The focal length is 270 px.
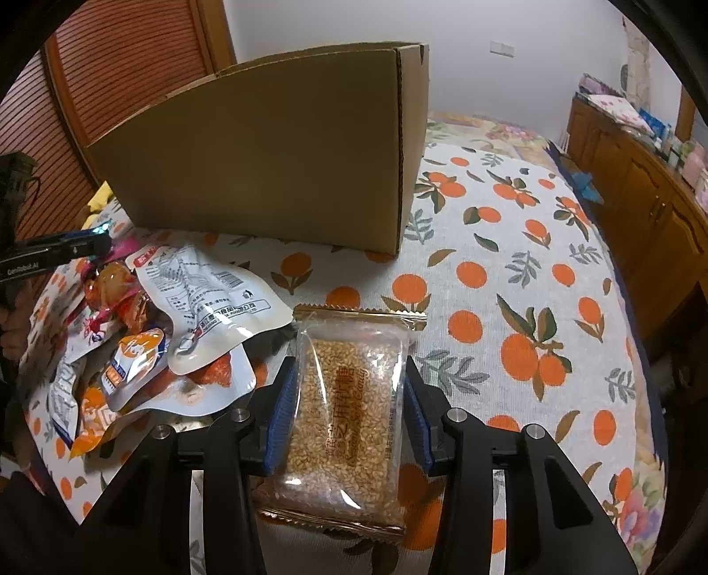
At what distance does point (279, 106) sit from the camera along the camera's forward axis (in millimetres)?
104

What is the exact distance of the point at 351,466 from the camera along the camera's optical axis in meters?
0.081

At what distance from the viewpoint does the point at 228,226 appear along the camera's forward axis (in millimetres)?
198

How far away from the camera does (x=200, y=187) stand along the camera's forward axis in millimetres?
166

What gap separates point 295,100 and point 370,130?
0.037 meters

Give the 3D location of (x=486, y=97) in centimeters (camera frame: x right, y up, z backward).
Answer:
(97.9, 137.3, -134.6)

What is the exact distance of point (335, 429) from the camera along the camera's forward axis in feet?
0.300

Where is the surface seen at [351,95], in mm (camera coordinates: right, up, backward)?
(2, 83, -92)

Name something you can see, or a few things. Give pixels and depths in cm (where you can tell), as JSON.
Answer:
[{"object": "white pouch", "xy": [208, 292], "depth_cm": 13.0}, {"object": "clear-wrapped sesame bar", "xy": [350, 407]}]

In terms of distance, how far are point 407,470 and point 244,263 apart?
164 millimetres

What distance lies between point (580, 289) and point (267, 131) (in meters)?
0.219

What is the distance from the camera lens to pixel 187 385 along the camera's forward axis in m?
0.116

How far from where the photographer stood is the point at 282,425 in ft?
0.267

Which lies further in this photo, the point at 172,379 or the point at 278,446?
the point at 172,379

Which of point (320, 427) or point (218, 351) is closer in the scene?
point (320, 427)

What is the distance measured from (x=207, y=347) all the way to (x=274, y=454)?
0.065m

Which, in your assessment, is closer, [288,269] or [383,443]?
[383,443]

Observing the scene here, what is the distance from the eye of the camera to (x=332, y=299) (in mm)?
158
